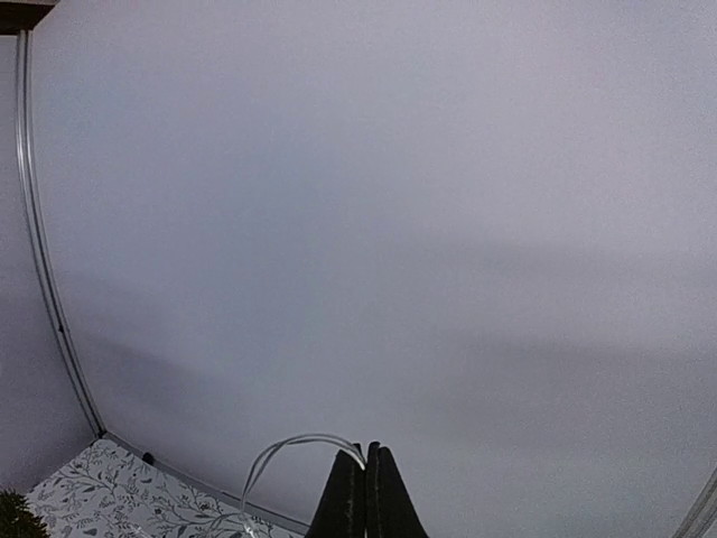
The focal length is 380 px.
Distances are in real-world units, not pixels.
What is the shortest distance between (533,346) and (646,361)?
0.411ft

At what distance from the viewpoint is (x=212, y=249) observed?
1.438 ft

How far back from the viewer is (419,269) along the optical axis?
0.356m

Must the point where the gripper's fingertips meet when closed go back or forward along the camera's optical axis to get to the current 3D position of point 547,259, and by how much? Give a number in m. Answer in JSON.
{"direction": "forward", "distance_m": 0.218}

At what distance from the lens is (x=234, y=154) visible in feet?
1.275

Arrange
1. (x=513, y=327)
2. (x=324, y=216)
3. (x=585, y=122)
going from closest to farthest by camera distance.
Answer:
(x=585, y=122), (x=513, y=327), (x=324, y=216)

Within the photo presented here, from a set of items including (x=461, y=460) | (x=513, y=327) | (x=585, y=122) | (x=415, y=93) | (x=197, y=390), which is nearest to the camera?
(x=585, y=122)

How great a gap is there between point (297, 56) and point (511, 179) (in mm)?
232

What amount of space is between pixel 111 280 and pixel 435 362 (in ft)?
1.722

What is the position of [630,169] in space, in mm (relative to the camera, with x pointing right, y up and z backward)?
(230, 82, -263)

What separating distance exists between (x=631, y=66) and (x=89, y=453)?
1118 millimetres

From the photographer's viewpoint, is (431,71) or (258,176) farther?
(258,176)

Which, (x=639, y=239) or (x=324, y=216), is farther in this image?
(x=324, y=216)

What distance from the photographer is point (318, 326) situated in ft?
1.362

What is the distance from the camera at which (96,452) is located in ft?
2.159

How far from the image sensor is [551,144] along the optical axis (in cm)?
28.2

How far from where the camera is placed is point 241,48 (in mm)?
345

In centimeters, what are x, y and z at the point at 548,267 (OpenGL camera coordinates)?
(16.8, -0.1, -31.3)

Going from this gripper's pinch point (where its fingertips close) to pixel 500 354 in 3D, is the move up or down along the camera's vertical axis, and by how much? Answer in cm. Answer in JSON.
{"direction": "down", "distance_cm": 3.4}

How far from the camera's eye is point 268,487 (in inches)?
21.72

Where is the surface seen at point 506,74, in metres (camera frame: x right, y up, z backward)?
(0.123, 0.161, -0.277)

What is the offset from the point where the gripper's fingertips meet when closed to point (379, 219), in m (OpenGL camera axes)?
(0.016, 0.097, -0.262)

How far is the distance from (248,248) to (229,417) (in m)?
0.281

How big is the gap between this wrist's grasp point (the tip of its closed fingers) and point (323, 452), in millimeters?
434

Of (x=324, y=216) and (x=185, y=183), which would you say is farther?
(x=185, y=183)

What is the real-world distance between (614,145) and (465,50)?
0.493 feet

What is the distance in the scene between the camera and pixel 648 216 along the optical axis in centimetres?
26.7
